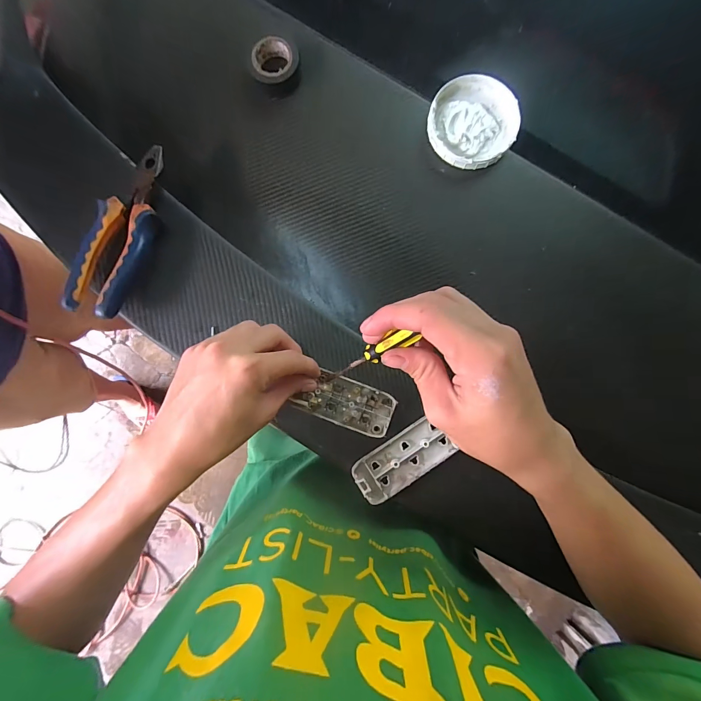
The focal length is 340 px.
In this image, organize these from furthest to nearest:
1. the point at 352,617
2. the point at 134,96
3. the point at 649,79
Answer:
the point at 134,96
the point at 649,79
the point at 352,617

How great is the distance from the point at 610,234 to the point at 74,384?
0.993 metres

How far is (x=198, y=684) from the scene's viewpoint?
18.0 cm

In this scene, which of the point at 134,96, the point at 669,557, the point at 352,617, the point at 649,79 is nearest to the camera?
the point at 352,617

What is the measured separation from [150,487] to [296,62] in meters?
0.434

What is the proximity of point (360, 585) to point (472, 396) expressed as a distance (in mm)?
171

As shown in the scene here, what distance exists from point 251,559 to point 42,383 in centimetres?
66.1

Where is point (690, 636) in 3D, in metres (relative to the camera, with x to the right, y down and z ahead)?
(0.241, 0.203, 0.241)

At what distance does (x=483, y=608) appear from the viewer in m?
0.302

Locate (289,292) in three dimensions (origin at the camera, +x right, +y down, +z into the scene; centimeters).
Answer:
(-6.3, -6.0, 34.9)

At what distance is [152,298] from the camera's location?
1.103ft

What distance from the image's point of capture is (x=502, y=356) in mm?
182

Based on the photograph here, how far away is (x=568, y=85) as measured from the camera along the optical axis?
37.5cm

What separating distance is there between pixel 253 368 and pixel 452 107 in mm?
359

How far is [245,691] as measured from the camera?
0.170 metres

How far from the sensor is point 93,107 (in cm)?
37.1

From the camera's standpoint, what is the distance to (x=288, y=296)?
34.8 centimetres

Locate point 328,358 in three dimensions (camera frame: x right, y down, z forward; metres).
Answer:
(-0.023, 0.008, 0.343)

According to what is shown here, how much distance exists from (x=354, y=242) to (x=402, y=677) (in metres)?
0.367

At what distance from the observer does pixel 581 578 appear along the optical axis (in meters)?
0.275

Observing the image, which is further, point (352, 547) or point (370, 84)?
point (370, 84)

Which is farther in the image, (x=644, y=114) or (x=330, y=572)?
(x=644, y=114)

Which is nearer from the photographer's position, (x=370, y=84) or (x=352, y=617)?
(x=352, y=617)
